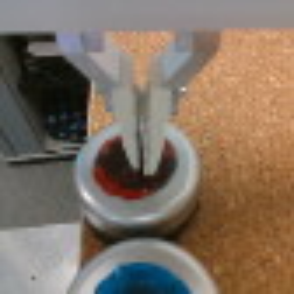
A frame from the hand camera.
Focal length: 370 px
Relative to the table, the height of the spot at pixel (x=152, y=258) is 0.04 metres.
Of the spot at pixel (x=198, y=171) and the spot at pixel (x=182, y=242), the spot at pixel (x=198, y=171) is higher.
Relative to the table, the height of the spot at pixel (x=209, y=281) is 0.04 metres.
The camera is 0.20 metres above the table.
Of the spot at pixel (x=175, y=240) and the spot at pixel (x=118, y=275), the spot at pixel (x=118, y=275) is higher.
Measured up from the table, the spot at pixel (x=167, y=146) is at 0.04 metres.
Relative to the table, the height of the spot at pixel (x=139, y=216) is 0.04 metres.
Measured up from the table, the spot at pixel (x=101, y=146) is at 0.04 metres.
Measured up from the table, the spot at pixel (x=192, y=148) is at 0.04 metres.
